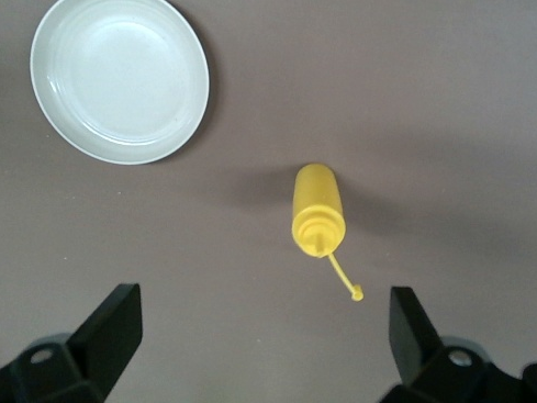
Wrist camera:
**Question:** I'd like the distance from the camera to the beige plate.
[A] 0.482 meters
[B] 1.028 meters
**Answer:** [A]

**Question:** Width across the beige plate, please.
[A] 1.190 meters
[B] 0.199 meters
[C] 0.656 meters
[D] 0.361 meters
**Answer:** [B]

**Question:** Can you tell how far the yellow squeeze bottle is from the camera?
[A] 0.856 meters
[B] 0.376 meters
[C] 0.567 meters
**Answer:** [B]

